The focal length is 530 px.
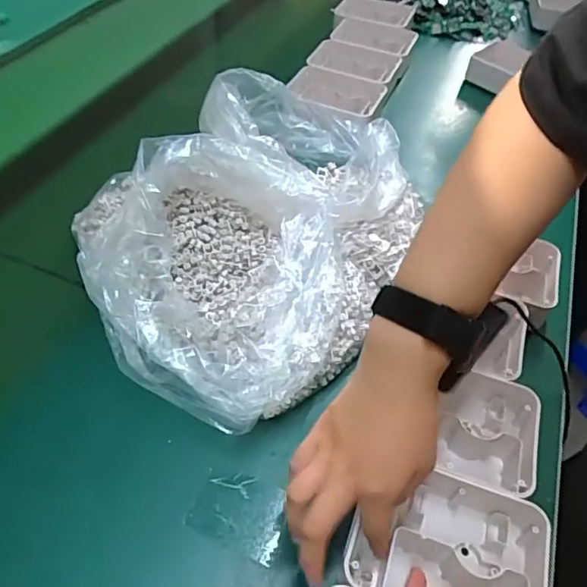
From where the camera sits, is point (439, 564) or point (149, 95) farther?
point (149, 95)

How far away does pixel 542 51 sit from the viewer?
28.3cm

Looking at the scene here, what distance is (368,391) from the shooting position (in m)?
0.333

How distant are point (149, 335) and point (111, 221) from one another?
18.4cm

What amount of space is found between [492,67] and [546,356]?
52.5cm

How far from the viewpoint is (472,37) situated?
37.12 inches

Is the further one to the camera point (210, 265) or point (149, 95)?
point (149, 95)

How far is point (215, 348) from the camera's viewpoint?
0.449 meters

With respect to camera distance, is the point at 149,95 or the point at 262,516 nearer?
the point at 262,516

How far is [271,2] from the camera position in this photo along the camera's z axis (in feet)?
3.660

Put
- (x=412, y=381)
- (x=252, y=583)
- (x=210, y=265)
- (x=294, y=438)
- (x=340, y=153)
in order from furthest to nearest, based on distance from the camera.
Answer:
(x=340, y=153), (x=210, y=265), (x=294, y=438), (x=252, y=583), (x=412, y=381)

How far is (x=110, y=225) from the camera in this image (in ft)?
1.711

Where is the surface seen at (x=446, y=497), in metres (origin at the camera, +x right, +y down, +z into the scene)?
(0.117, 0.155, 0.403)

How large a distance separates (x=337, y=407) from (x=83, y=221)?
34.0 centimetres

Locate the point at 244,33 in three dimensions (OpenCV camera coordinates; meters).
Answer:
(-0.102, -0.542, 1.101)

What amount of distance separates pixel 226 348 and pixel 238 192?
6.46 inches

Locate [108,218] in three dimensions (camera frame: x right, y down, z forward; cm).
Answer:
(-18.5, -7.5, 52.7)

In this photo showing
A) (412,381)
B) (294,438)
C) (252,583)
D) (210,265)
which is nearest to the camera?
(412,381)

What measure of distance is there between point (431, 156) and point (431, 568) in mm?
564

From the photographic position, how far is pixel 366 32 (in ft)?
2.716

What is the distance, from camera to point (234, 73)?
0.555m

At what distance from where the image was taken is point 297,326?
0.445 m

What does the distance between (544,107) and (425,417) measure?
0.189 metres
